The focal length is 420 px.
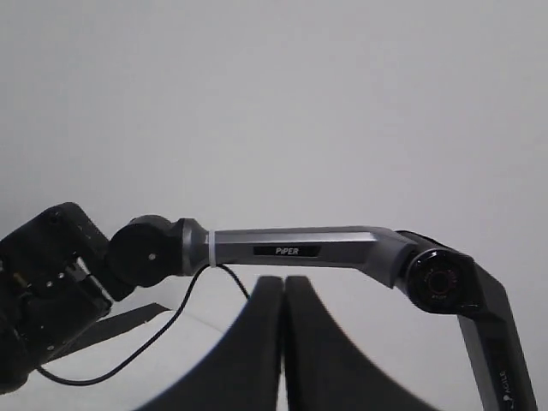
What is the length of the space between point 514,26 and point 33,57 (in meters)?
1.056

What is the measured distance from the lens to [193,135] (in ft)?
2.986

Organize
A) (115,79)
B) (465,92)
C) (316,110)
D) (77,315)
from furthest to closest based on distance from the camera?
(115,79), (316,110), (465,92), (77,315)

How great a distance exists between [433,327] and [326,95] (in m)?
0.455

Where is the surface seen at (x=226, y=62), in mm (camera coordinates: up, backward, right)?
(253, -862, -98)

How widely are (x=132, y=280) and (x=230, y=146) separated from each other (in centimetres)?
49.4

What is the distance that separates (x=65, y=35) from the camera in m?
1.018

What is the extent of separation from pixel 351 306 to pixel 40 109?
89.4 cm

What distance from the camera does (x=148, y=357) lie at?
0.747 meters

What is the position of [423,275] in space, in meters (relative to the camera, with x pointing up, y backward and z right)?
(-0.080, -0.384, 0.134)

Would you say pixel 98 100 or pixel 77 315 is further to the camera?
pixel 98 100

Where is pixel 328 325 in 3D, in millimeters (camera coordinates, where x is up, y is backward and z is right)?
(-29, -88, 11)

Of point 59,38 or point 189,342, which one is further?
point 59,38

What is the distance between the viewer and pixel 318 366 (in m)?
0.073

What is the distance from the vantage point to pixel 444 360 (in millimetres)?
743

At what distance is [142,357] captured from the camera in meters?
0.742

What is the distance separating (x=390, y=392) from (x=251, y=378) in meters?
0.022

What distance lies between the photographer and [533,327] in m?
0.674

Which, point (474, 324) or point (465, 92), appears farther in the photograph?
point (465, 92)

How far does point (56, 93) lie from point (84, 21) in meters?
0.192

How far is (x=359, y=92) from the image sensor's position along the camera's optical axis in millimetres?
759

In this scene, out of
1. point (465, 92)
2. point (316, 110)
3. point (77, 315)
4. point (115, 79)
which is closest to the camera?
point (77, 315)

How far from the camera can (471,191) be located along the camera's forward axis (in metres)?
0.695
